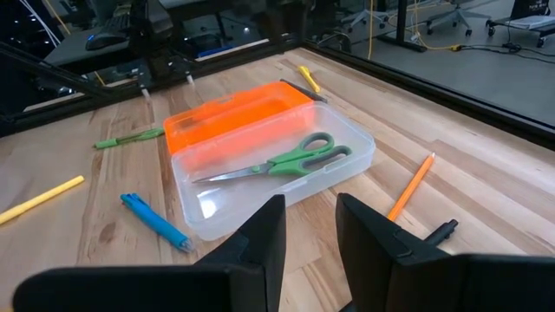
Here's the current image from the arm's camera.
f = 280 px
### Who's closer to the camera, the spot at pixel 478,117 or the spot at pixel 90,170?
the spot at pixel 478,117

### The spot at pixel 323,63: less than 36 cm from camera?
no

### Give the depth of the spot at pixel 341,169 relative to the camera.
30.1 cm

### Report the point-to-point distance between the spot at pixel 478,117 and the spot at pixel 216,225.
36.0 cm

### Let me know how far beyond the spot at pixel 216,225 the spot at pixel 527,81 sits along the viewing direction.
192.0 cm

